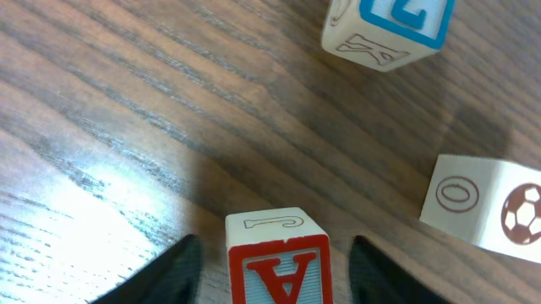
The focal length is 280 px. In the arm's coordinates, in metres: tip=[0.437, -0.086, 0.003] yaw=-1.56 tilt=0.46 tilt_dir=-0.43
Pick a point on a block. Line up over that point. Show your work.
Block: pixel (279, 258)
Going straight down, the gripper lands at: (270, 249)
Offset right in the picture ≈ -0.001 m
Offset up in the picture ≈ 0.005 m (as if seen from straight overhead; perspective puts the point's pixel below the landing spot)
Picture right, in the arm's axes = (cos(yaw), sin(yaw)) = (cos(-1.56), sin(-1.56)) = (0.011, -1.000)
Picture up, in the arm's axes = (-sin(yaw), cos(yaw)) = (1.000, 0.011)
Move = offset right × picture right + offset up × picture up = -0.001 × (0.011, -1.000) + 0.005 × (1.000, 0.011) = (0.005, 0.001) m
Goal = tip + move = (0.437, -0.086) + (0.005, 0.001) = (0.442, -0.085) m
Length of the move = √(0.005² + 0.001²) = 0.005 m
Lined up before the move (within 0.02 m)? 0.005 < 0.02, so yes
